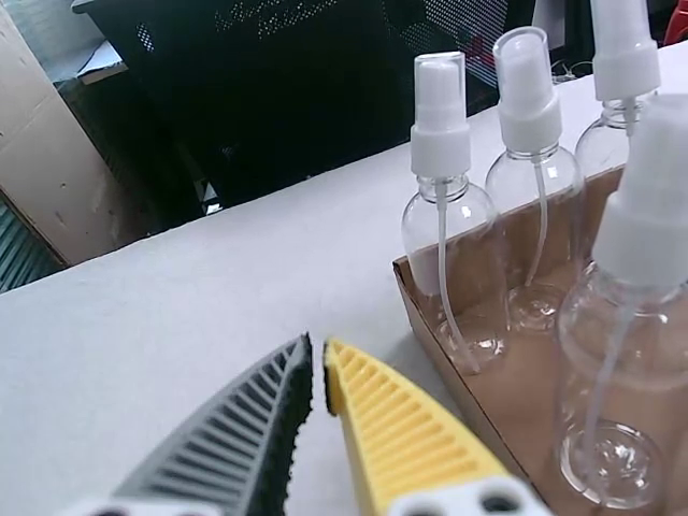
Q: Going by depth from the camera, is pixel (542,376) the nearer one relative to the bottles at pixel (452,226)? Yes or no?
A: No.
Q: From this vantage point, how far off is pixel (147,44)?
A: 52.4 cm.
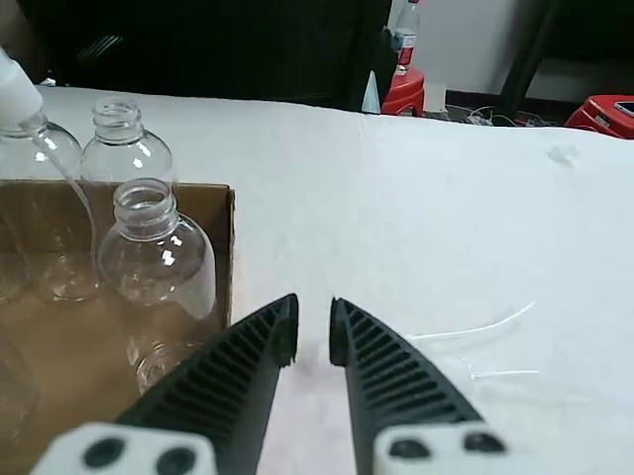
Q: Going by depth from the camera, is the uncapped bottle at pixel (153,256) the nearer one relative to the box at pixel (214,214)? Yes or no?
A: Yes.
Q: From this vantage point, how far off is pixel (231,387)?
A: 9.3 cm.
